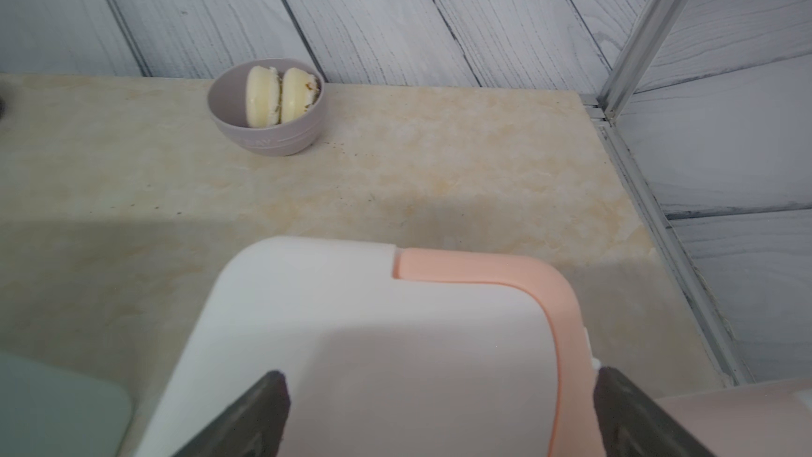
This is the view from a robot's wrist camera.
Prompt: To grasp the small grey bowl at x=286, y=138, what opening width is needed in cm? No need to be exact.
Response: Just about 11 centimeters.

